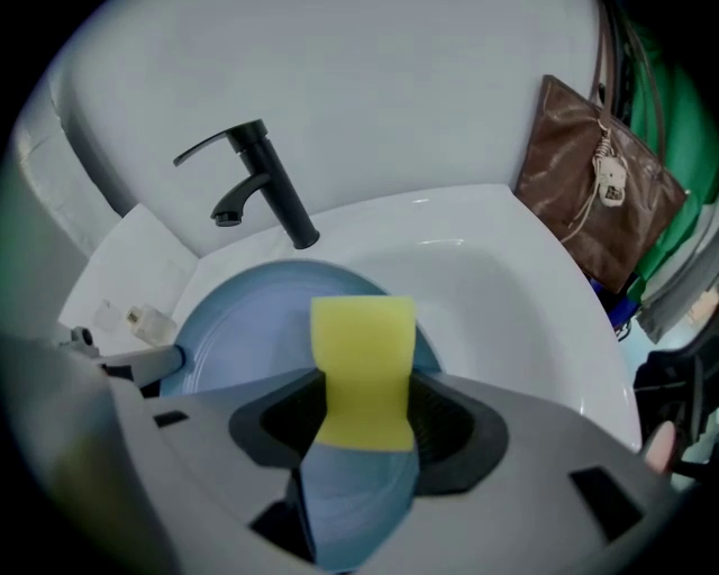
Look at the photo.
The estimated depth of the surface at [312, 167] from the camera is 241 millimetres.
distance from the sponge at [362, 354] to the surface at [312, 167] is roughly 290 millimetres
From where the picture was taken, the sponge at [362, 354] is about 100 millimetres away.
